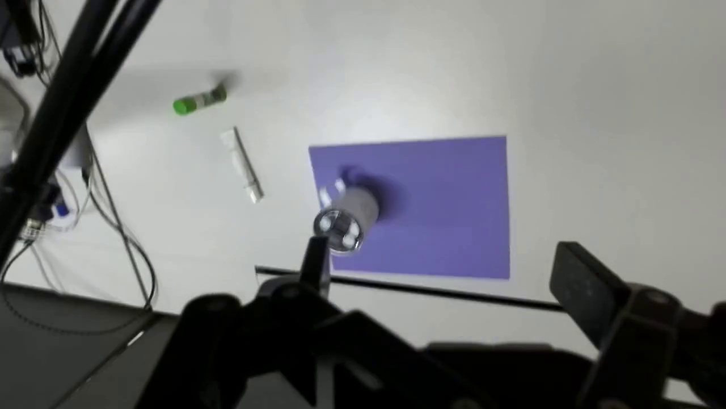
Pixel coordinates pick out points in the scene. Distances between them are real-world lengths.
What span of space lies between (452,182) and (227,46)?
43.0 cm

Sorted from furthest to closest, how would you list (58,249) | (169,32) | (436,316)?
1. (58,249)
2. (436,316)
3. (169,32)

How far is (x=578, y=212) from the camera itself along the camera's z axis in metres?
0.640

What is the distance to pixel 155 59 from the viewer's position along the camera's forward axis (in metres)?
0.729

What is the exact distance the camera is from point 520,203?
2.162ft

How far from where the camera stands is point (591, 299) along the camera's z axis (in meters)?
0.133

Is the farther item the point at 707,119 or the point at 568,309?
the point at 707,119

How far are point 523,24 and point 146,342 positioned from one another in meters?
1.063

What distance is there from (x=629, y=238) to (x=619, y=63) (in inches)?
10.35

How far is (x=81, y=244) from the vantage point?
3.329ft

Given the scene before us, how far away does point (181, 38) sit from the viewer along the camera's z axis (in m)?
0.698

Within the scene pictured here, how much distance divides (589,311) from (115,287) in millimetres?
1160

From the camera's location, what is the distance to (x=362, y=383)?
8.6 cm

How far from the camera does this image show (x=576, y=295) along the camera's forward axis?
5.61 inches

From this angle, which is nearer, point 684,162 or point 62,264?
point 684,162

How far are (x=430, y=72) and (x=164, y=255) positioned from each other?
70.5 cm

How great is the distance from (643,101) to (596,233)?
20.4 cm

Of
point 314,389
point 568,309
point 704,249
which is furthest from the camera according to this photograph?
point 704,249

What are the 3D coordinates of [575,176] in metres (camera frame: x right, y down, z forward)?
(0.313, -0.044, 0.619)

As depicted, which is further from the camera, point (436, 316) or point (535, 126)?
point (436, 316)

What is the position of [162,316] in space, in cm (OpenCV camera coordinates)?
(-51.7, 27.9, 106.1)

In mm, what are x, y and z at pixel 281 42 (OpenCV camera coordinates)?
(-132, -258, 654)

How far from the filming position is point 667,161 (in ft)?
1.893
